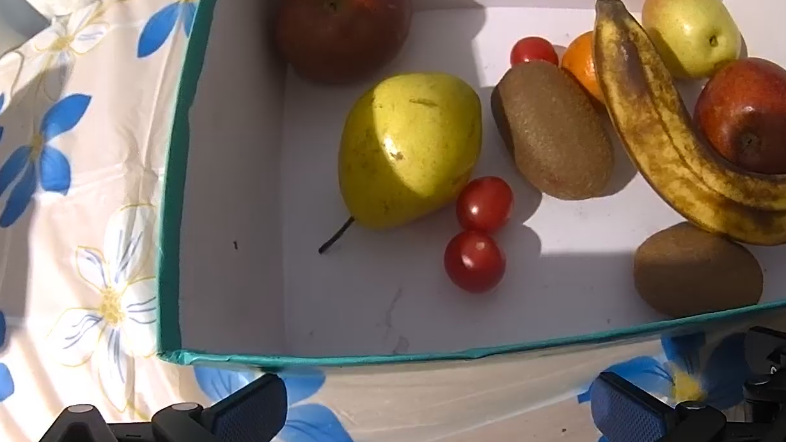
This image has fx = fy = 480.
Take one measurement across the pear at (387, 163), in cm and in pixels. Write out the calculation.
Actual size ≈ 5.4 cm
Edge pixels: (339, 154), (468, 179)
Size in the image = √((468 − 339)² + (179 − 154)²) = 131 px
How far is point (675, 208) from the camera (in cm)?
19.8
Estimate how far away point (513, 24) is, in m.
0.26
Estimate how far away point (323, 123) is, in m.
0.24
